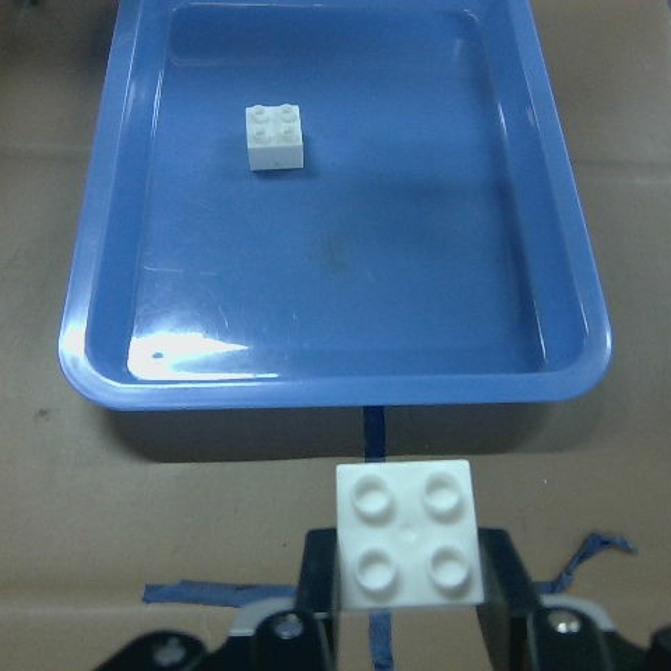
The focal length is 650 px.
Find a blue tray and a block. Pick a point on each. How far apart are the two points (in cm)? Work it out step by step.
Blue tray: pixel (417, 266), depth ≈ 36.5 cm
Block: pixel (407, 527), depth ≈ 14.6 cm
Gap across the image ≈ 8.5 cm
Depth gap = 36.5 - 14.6 = 21.9 cm
Straight-line distance = sqrt(gap across the image^2 + depth gap^2) = sqrt(8.5^2 + 21.9^2) = 23.5 cm
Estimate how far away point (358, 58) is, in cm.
44.0
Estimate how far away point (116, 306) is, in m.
0.331
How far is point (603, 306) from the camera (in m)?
0.323
